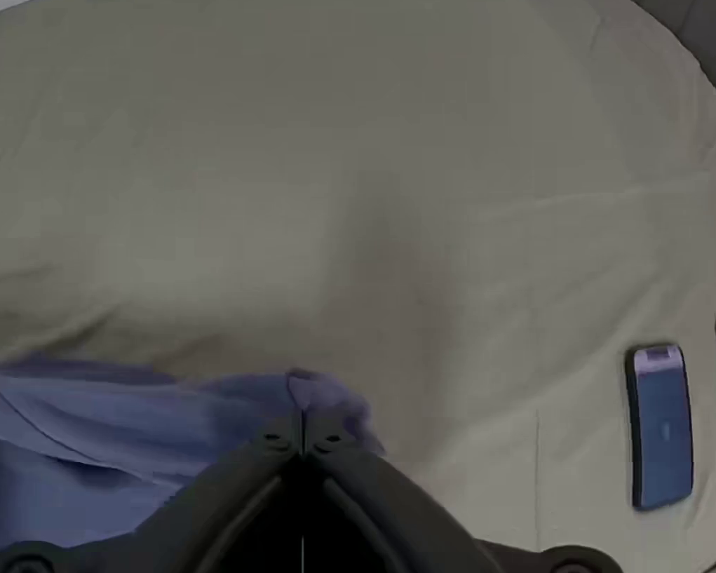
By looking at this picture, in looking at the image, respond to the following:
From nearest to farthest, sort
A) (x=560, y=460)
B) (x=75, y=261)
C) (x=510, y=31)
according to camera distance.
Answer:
(x=560, y=460) < (x=75, y=261) < (x=510, y=31)

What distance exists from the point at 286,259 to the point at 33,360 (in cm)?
25.8

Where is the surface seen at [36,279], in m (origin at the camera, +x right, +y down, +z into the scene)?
(-0.319, 0.002, 0.311)

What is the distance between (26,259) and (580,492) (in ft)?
1.836

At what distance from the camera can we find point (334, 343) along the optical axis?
31.1 cm

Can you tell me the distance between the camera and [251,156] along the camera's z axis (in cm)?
38.3

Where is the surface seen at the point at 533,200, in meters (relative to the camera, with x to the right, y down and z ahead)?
(0.178, -0.081, 0.374)

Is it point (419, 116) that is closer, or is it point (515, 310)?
point (515, 310)

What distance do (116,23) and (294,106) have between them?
1.560 ft

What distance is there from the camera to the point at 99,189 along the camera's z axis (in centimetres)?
35.7

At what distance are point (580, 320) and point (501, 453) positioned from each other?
0.137 meters

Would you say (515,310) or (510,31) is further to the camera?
(510,31)

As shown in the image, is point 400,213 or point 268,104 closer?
point 400,213

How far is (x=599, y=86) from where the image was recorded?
460 millimetres

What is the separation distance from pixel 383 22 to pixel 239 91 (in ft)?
0.859

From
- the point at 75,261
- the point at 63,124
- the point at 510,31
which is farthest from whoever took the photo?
the point at 510,31

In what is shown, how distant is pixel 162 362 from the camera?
11.62 inches

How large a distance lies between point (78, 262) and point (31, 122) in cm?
29.2

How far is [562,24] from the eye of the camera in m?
0.545

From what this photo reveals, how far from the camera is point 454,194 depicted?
1.226 feet

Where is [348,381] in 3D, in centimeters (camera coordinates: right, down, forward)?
(-0.7, 7.3, 30.0)

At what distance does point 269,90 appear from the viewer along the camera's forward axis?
43.0 centimetres

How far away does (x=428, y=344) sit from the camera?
12.39 inches
